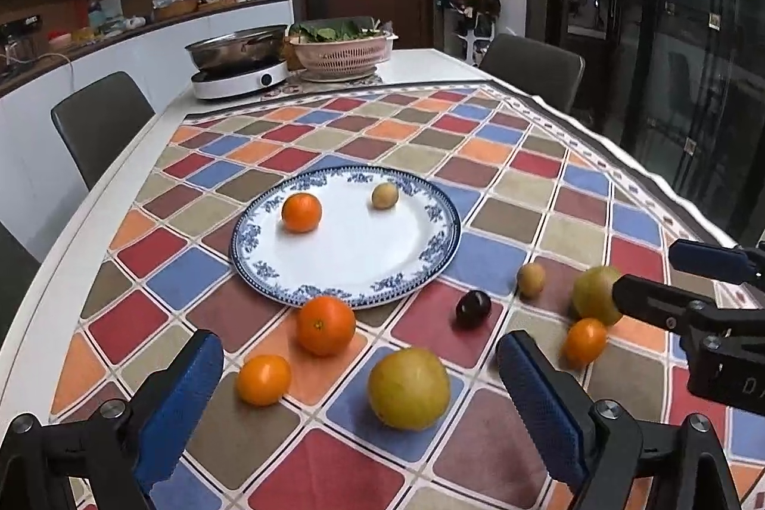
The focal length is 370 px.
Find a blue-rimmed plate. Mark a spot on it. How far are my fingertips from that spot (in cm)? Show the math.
Where the fingertips would meet: at (359, 329), depth ~ 13.1 cm
Blue-rimmed plate: at (442, 210), depth ~ 35.6 cm
Forward = object depth - fingertip depth = 35.6 - 13.1 = 22.5 cm
Right of the fingertips ~ 8.2 cm
Down from the fingertips ~ -5.8 cm
Total distance = sqrt(forward**2 + right**2 + down**2) = sqrt(22.5**2 + 8.2**2 + (-5.8)**2) = 24.6 cm
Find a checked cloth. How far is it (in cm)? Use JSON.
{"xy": [328, 490], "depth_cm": 17.0}
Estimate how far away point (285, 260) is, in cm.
32.3
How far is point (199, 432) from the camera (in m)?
0.198
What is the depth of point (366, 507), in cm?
16.1
